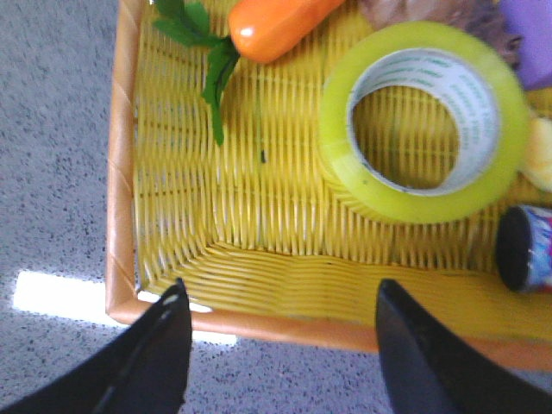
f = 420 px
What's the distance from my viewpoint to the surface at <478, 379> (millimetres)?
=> 69 millimetres
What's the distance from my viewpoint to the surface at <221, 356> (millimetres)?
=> 272 millimetres
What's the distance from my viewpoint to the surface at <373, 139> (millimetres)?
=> 278 millimetres
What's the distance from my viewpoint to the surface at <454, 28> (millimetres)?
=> 240 millimetres
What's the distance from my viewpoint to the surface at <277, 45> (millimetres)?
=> 258 millimetres
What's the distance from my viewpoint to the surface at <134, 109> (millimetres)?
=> 234 millimetres
